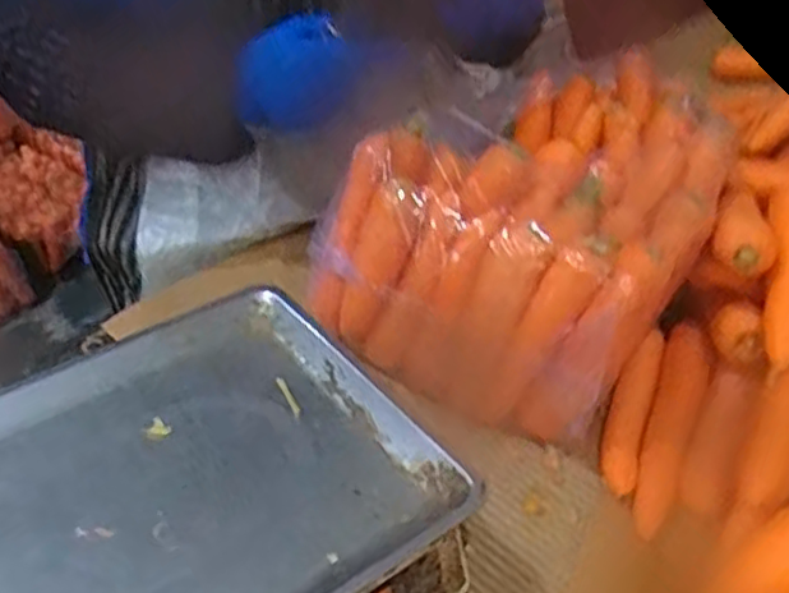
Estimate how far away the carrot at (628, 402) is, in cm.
61.3
